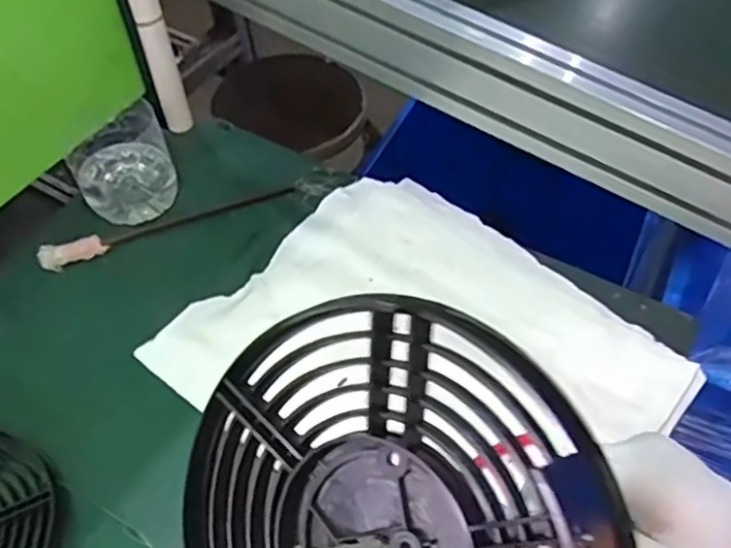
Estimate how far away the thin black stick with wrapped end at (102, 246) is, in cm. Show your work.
Opposite edges: (35, 254), (296, 192)
Actual size ≈ 26.7 cm
Size in pixels = √((296 − 35)² + (254 − 192)²) = 268 px
Focal length ≈ 650 px
Depth = focal length × actual size ÷ size in pixels = 650 × 26.7 ÷ 268 = 64.8 cm
